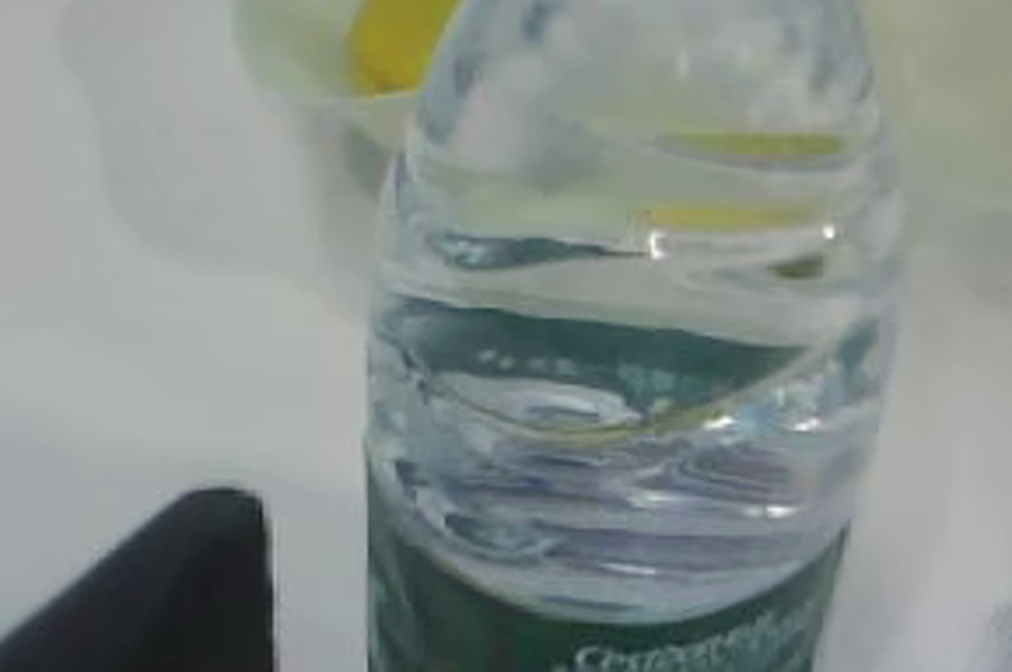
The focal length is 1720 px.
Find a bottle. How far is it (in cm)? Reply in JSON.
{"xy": [635, 236], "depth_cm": 16.3}
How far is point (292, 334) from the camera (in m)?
0.327
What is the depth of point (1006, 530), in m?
0.309
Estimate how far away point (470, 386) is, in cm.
17.4
